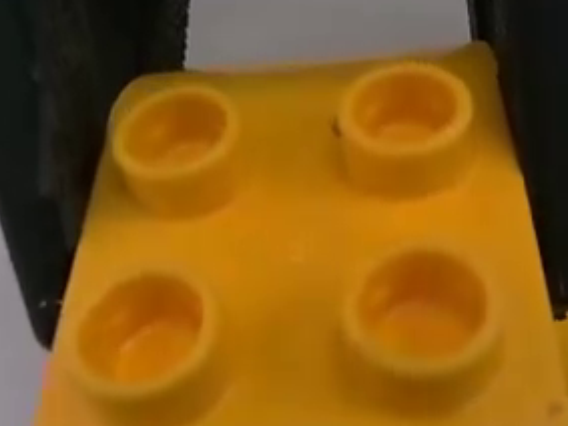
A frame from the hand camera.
The surface at (398,224) sits 61 mm from the camera.
The scene depth at the surface at (336,246) is 60 mm.
The z-distance from the camera to the surface at (111,123) is 71 mm.
The actual distance between the surface at (336,246) and the surface at (446,159) is close to 11 mm.
